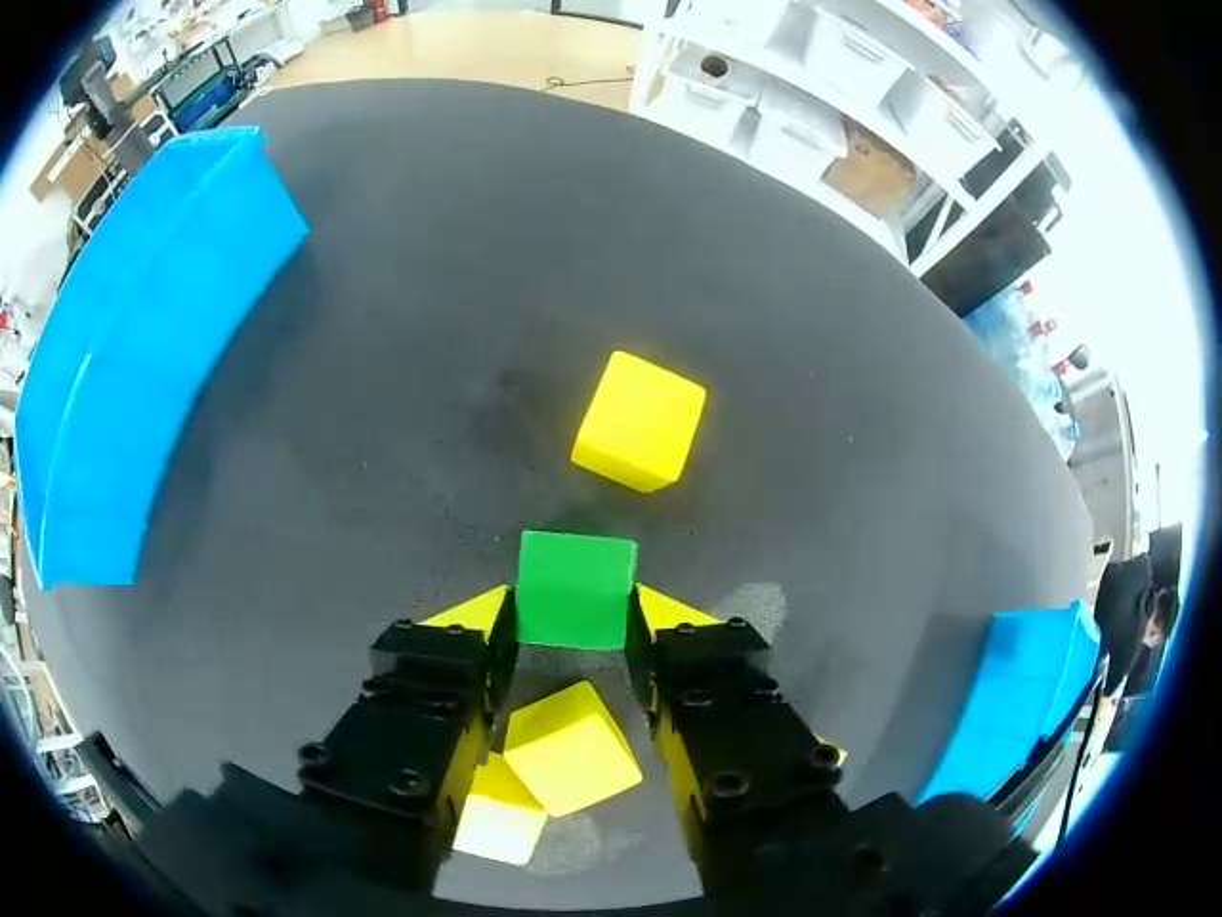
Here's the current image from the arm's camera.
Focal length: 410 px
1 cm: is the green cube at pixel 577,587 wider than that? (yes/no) Yes.
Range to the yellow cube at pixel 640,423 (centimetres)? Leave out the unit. 10.7
